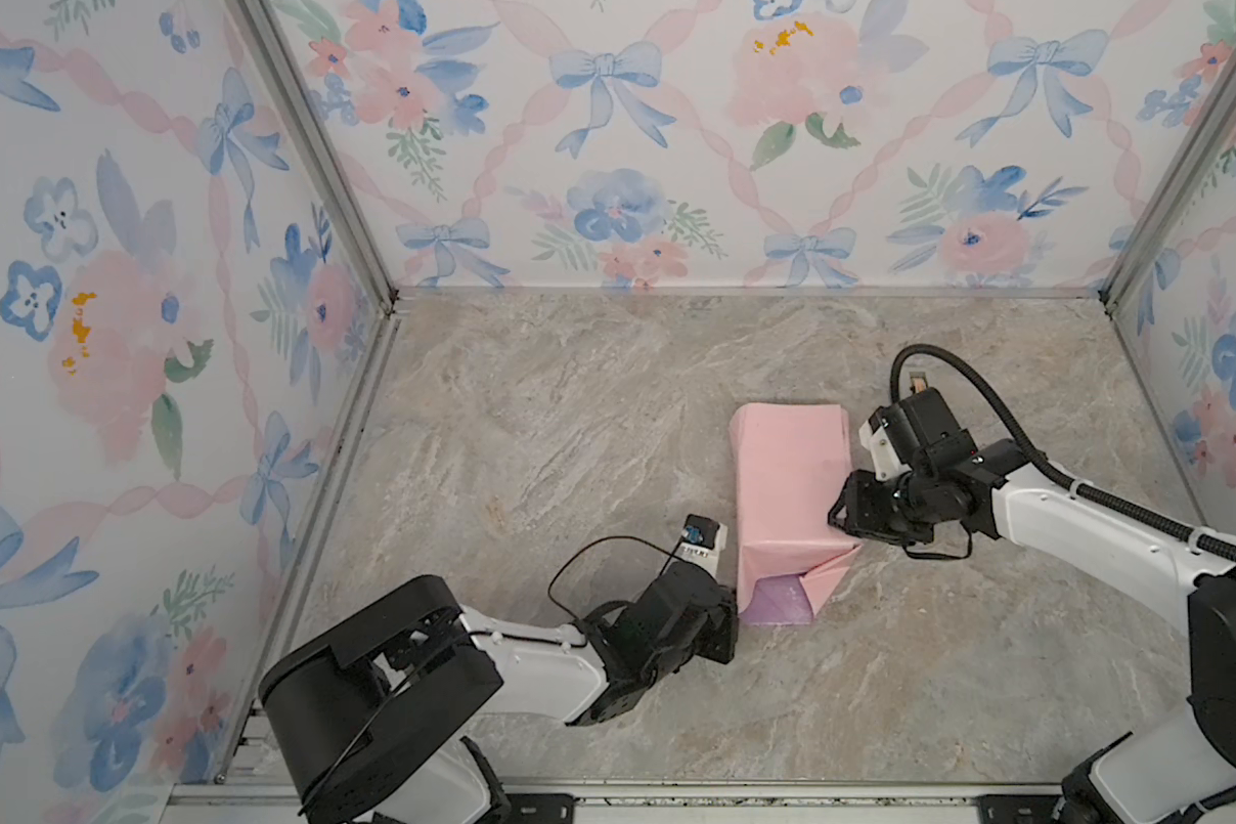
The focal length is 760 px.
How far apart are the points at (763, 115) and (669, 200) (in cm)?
19.6
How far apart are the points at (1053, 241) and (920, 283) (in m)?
0.213
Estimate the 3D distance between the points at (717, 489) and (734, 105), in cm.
51.7
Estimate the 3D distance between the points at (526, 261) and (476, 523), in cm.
45.5
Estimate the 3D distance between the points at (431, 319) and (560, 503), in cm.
41.4
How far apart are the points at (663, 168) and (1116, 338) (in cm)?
78.9
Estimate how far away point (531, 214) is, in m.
1.167
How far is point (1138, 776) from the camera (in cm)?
61.1
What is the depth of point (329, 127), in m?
1.048
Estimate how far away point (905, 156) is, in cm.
109.6
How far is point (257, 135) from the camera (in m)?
0.943
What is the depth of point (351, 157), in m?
1.088
